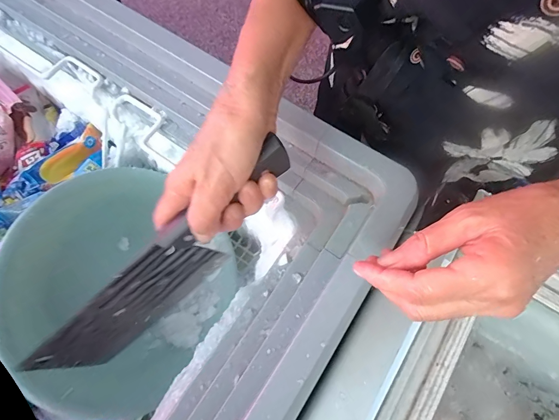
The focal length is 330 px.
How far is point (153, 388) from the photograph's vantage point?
16.69 inches

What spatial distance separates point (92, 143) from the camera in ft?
1.639

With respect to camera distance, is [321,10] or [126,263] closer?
[321,10]

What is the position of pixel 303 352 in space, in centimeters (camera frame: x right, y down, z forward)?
(1.7, 10.5, 24.4)

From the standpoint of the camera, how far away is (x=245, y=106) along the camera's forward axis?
22.4 cm

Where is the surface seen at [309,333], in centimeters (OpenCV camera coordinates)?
(2.2, 9.3, 25.0)

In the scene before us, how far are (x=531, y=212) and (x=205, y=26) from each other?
1576 mm

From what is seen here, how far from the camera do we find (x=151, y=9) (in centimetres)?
145.8

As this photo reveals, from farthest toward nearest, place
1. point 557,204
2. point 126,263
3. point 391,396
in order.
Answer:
point 126,263, point 391,396, point 557,204

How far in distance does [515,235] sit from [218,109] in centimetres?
19.7

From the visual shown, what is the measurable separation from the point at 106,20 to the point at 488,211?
421mm

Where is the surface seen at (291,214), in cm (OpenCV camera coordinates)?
(1.3, 0.4, 36.0)

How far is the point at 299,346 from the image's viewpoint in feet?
0.808

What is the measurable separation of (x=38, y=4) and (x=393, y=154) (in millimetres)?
450

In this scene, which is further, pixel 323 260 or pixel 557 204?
pixel 323 260

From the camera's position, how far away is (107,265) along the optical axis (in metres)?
0.483

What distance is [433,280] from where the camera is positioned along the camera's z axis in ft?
0.617

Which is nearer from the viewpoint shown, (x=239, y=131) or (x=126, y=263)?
(x=239, y=131)

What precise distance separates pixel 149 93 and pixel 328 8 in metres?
0.245

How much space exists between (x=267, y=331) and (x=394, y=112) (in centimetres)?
24.2

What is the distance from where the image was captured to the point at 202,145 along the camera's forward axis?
229mm

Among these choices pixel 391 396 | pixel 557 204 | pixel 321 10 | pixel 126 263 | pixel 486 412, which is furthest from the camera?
pixel 486 412

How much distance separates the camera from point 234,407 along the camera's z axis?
25.5 centimetres
